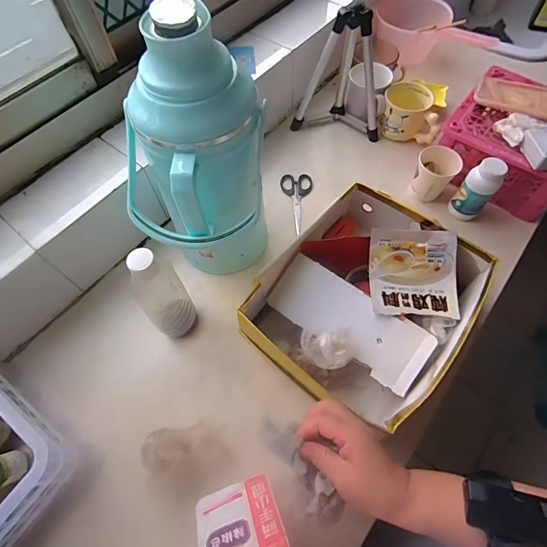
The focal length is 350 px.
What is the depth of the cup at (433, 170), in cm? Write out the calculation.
Endpoints: (454, 150), (414, 195)
Actual size ≈ 11.2 cm
Size in the image = √((454 − 414)² + (195 − 150)²) = 60 px
Distance = focal length × actual size ÷ size in the image = 350 × 11.2 ÷ 60 = 65.3 cm
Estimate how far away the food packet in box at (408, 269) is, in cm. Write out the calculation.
Endpoints: (415, 229), (414, 315)
Actual size ≈ 12.4 cm
Size in the image = √((415 − 414)² + (315 − 229)²) = 86 px
Distance = focal length × actual size ÷ size in the image = 350 × 12.4 ÷ 86 = 50.5 cm
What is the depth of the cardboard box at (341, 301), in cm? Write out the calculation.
Endpoints: (425, 215), (315, 399)
Actual size ≈ 32.7 cm
Size in the image = √((425 − 315)² + (399 − 215)²) = 214 px
Distance = focal length × actual size ÷ size in the image = 350 × 32.7 ÷ 214 = 53.5 cm
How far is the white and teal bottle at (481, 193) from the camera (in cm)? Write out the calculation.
Endpoints: (498, 158), (458, 219)
Actual size ≈ 12.6 cm
Size in the image = √((498 − 458)² + (219 − 158)²) = 73 px
Distance = focal length × actual size ÷ size in the image = 350 × 12.6 ÷ 73 = 60.4 cm
